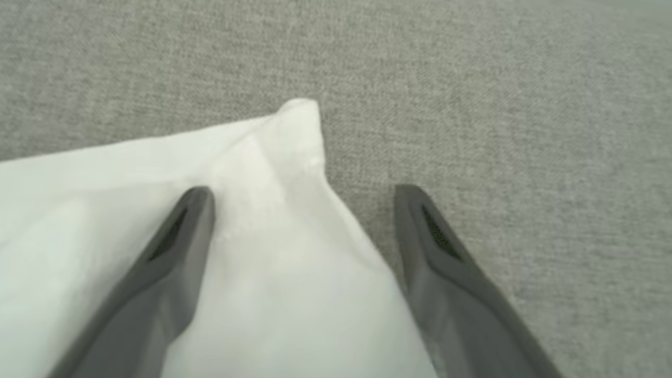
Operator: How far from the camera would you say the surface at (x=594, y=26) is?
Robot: About 16.8 cm
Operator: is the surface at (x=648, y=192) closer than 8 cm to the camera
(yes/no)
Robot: No
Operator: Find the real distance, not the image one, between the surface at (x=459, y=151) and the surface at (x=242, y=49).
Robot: About 6.8 cm
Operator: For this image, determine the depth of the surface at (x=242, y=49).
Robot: About 12.9 cm
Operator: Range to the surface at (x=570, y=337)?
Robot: About 11.7 cm
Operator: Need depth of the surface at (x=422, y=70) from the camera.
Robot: About 14.2 cm
